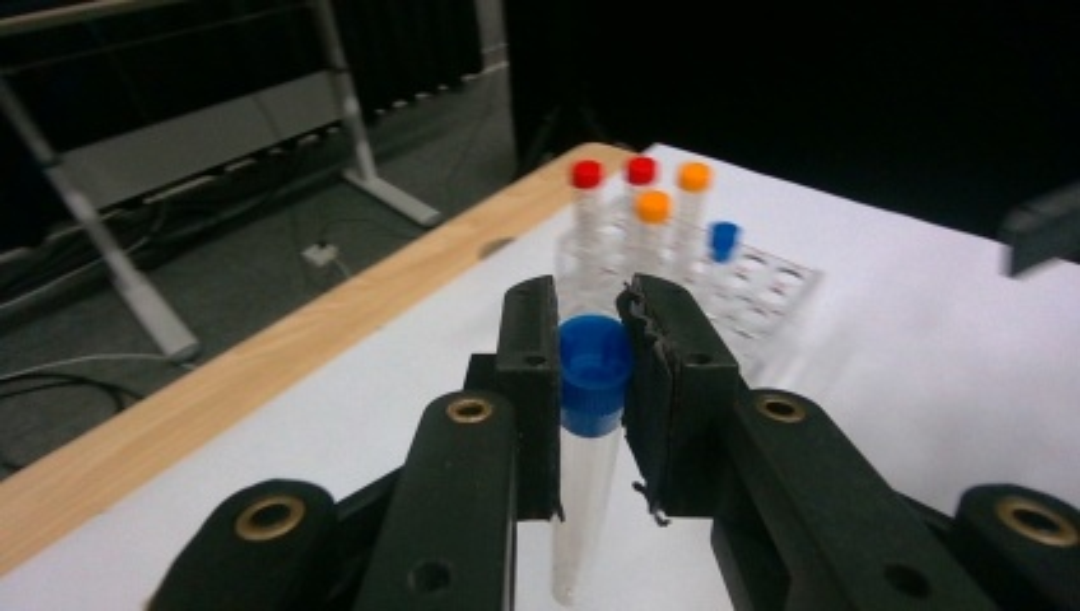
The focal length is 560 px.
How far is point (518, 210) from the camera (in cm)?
59.1
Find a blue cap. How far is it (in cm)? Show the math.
Pixel: (594, 344)
Opposite edges: (596, 316), (596, 436)
Size in the image = 436 − 316 = 120 px
Physical size ≈ 2.0 cm
Distance = focal length × physical size / size in the image = 560 × 2.0 / 120 = 9.3 cm
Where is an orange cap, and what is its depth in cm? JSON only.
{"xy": [653, 199], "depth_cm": 32.5}
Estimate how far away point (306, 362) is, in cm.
43.4
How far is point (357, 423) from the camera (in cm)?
36.2
